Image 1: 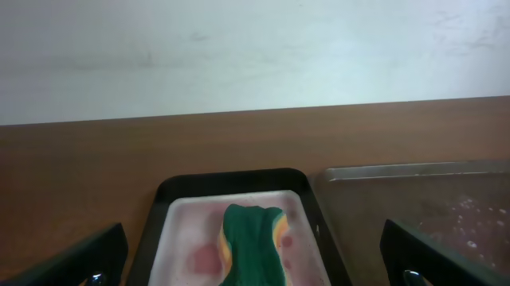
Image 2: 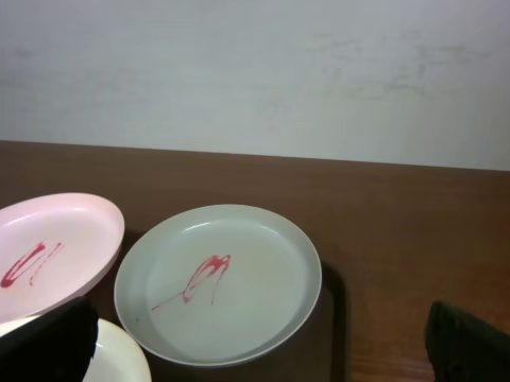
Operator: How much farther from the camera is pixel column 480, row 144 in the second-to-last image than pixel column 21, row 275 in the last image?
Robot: 12.2 cm
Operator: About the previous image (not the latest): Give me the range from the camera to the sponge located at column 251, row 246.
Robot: 25.3 cm
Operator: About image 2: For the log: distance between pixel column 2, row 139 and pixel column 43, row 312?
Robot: 57.8 cm
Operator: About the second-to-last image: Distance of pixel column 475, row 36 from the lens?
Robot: 59.5 cm
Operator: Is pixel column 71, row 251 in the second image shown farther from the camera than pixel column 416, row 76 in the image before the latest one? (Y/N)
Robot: N
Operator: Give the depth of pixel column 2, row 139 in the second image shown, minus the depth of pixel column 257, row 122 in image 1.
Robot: 14.6 cm
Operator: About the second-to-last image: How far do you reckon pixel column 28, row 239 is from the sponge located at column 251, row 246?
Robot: 27.1 cm
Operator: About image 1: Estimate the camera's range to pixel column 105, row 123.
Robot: 58.6 cm
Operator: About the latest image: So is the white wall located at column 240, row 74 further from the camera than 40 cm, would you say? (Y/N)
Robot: Y
